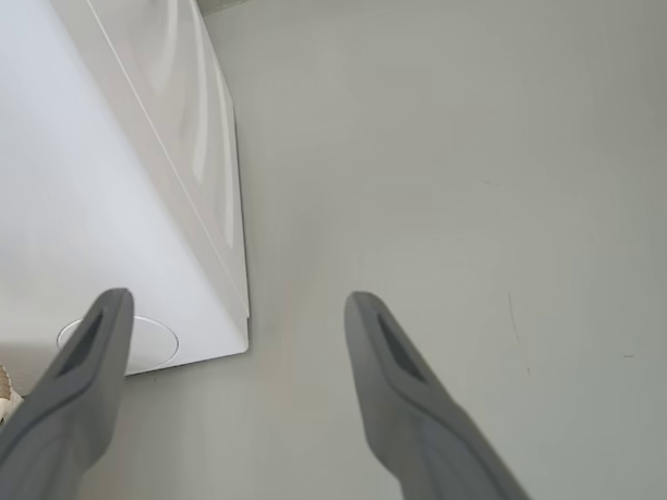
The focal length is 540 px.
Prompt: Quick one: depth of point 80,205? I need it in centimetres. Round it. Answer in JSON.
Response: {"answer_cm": 32}

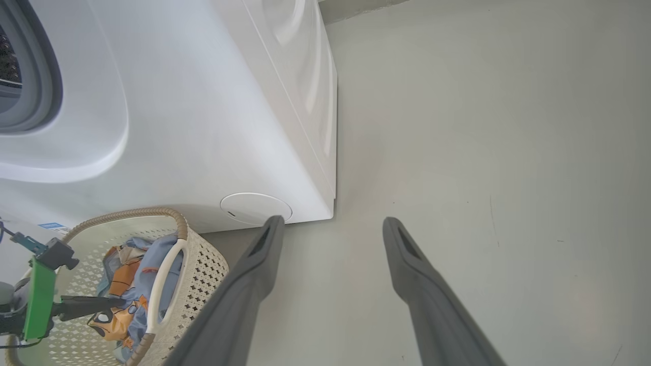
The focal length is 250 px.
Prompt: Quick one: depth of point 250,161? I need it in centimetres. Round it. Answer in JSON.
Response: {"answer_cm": 28}

